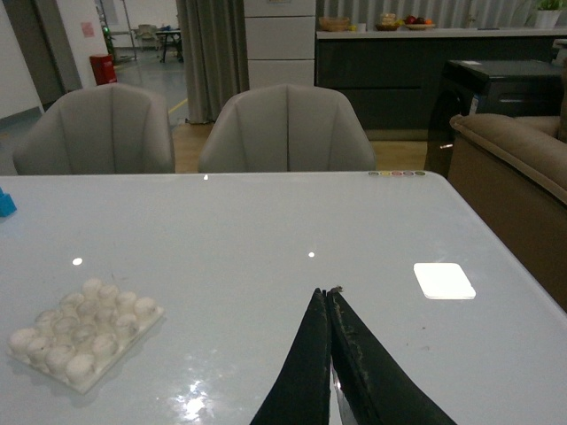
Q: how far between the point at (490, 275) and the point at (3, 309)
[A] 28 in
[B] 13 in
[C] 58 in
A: [A] 28 in
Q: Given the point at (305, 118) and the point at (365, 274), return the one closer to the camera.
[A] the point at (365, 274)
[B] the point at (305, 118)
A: [A] the point at (365, 274)
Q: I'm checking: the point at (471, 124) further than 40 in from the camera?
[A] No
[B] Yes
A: [B] Yes
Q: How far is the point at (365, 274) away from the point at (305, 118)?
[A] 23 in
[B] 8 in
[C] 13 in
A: [A] 23 in
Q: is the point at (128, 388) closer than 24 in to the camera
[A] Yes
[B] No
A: [A] Yes
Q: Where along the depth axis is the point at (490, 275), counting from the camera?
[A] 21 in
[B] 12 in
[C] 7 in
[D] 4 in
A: [A] 21 in
